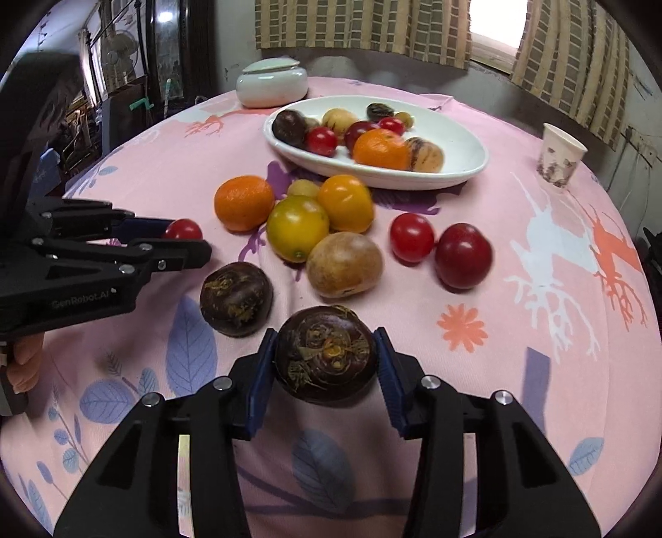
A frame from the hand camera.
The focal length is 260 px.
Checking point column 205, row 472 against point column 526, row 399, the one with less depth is point column 205, row 472.
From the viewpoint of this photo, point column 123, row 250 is 0.09 metres away.
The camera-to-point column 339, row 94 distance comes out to 0.40 metres.
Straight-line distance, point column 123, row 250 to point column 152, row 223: 0.06 metres.
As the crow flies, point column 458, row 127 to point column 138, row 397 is 0.42 metres.
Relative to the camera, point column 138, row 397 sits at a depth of 0.10 metres.
